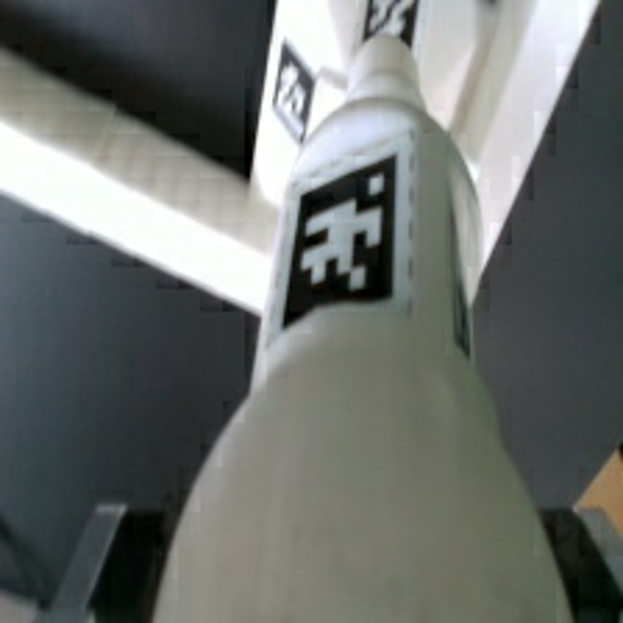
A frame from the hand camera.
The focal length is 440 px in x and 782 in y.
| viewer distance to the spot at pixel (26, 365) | 28.1 centimetres |
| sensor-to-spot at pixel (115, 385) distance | 28.5 centimetres |
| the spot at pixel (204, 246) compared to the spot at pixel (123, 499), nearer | the spot at pixel (204, 246) |
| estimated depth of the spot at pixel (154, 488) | 32.3 centimetres |
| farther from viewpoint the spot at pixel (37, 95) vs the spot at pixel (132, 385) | the spot at pixel (132, 385) |
